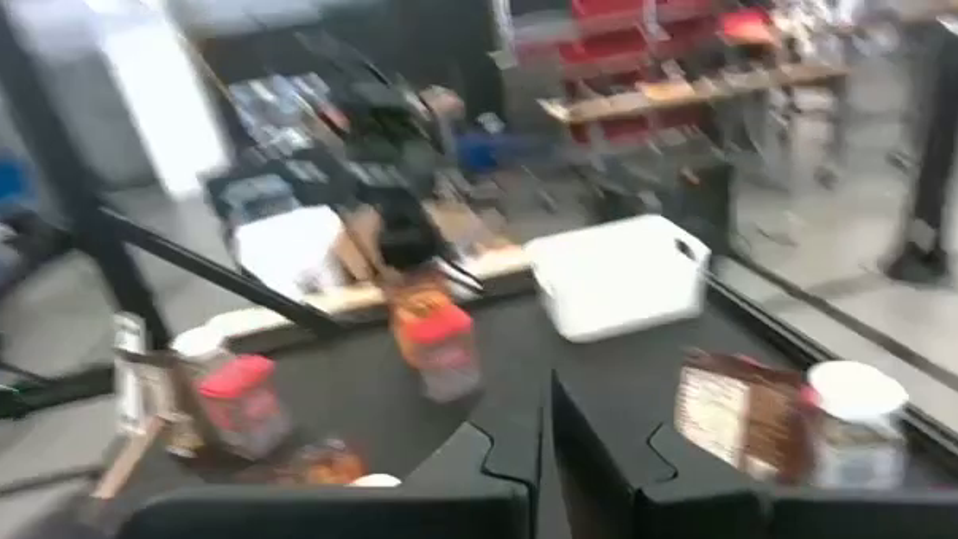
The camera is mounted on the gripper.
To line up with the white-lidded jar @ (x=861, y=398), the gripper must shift right.
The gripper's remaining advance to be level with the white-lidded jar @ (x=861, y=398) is 17.5 cm.
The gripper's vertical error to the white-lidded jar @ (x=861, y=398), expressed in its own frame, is 11.8 cm down.
